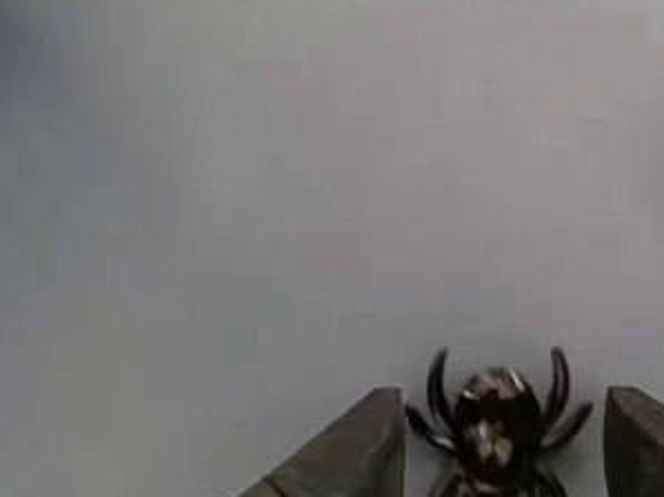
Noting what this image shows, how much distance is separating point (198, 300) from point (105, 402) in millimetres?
21

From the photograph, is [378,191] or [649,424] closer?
[649,424]

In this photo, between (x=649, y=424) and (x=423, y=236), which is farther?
(x=423, y=236)

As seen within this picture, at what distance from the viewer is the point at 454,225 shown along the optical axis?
0.11 metres

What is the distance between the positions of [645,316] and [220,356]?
0.219 feet

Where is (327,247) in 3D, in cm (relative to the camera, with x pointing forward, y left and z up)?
(11.5, 0.0, 0.0)

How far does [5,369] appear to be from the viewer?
0.12 meters

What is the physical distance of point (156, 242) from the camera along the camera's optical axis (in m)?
0.12

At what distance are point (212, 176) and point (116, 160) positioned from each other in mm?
15

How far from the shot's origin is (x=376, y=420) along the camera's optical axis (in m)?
0.09

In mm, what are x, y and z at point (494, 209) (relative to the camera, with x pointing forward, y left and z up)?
(113, -26, 6)

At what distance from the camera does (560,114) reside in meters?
0.11

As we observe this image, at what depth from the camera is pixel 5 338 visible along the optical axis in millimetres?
119

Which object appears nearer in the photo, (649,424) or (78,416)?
(649,424)

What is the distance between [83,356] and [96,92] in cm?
4.1

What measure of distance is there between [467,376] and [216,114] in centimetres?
5.7

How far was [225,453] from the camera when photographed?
113 mm

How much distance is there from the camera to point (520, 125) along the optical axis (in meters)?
0.12

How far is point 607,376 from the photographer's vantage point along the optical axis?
108 millimetres

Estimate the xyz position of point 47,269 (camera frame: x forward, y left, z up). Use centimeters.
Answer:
(12.0, 4.3, -0.4)
